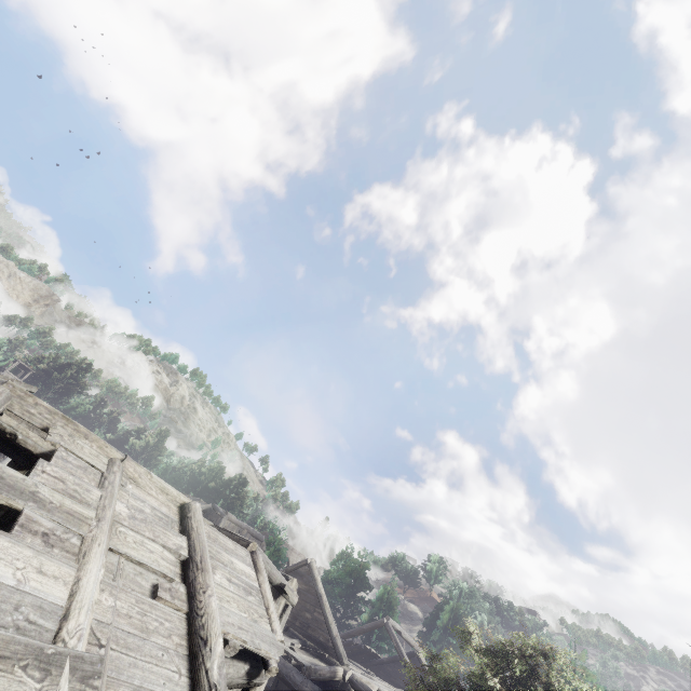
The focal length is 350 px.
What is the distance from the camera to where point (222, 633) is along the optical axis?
6.27m

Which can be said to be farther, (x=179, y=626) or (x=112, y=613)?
(x=179, y=626)

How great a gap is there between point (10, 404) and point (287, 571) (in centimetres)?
1788

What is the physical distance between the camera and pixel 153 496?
307 inches

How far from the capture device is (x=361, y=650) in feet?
83.5

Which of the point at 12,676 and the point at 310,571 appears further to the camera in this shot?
the point at 310,571

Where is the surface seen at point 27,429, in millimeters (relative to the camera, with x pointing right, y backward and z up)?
(-9182, -9977, -2416)

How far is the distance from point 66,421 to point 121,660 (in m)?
4.58

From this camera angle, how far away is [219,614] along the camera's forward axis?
6.50m

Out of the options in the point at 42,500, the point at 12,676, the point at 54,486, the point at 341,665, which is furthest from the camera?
the point at 341,665

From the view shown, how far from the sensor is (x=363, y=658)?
86.2 ft

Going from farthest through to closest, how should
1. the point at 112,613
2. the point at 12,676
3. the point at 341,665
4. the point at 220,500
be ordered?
1. the point at 220,500
2. the point at 341,665
3. the point at 112,613
4. the point at 12,676

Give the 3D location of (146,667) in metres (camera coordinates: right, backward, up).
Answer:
(-2.63, -4.56, -4.26)

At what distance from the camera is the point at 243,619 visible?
276 inches

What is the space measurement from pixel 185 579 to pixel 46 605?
8.85 ft

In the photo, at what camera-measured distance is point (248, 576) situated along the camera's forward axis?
849cm

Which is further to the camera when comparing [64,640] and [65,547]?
[65,547]

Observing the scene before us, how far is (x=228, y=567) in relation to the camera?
8.05m

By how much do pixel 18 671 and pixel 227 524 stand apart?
26.7 meters

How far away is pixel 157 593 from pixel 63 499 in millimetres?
2160

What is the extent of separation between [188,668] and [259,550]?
4.93m

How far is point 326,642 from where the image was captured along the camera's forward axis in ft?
52.0

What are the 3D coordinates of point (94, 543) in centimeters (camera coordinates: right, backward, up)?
(-388, -534, -306)
